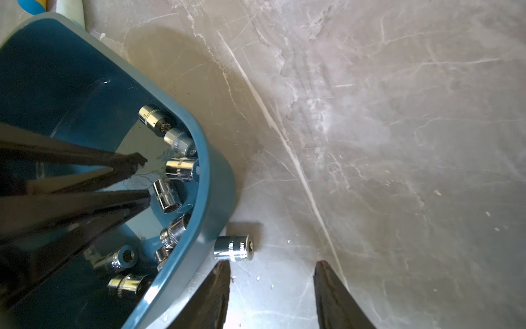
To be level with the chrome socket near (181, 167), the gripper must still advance 2.7 inches.
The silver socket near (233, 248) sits 1.8 inches from the gripper's fingertips.
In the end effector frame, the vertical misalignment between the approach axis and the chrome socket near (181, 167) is 0.8 inches up.
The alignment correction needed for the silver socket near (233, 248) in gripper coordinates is 1.0 inches left and 0.9 inches down.
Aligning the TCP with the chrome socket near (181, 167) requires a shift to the left.
